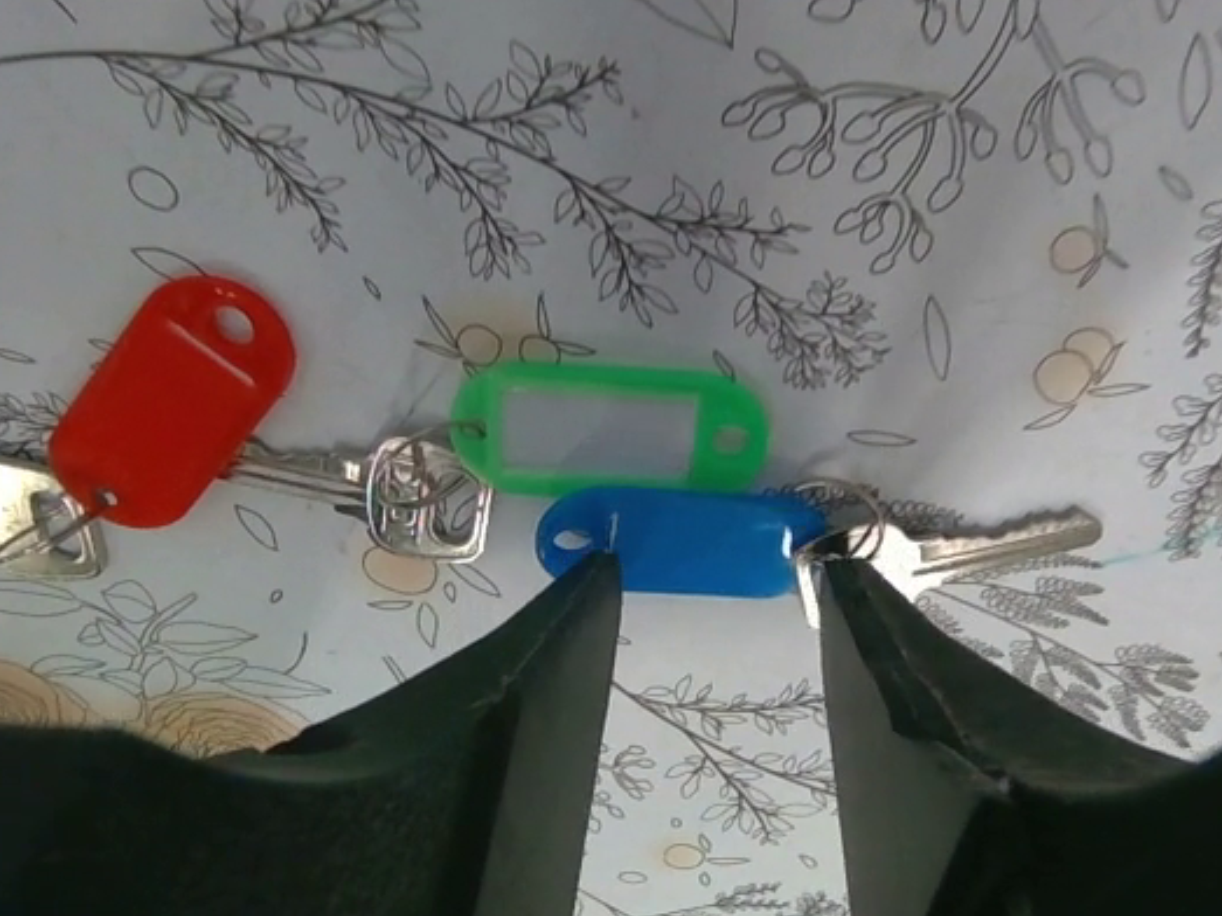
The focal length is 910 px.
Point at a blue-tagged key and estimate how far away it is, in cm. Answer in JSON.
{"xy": [681, 543], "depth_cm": 14.9}
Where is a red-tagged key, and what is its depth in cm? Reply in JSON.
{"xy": [199, 363], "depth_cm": 13.4}
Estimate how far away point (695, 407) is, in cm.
14.2
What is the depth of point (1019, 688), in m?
0.091
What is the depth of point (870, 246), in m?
0.130
